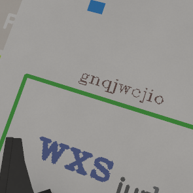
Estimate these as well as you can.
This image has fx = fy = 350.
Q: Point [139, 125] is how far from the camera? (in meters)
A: About 0.185 meters
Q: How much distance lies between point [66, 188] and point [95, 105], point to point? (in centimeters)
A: About 4.6 centimeters
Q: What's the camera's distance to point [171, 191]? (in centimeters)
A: About 17.8 centimeters
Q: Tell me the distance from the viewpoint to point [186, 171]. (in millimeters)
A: About 180 millimeters
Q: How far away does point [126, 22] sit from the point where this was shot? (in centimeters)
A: About 19.7 centimeters
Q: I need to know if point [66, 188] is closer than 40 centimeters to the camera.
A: Yes
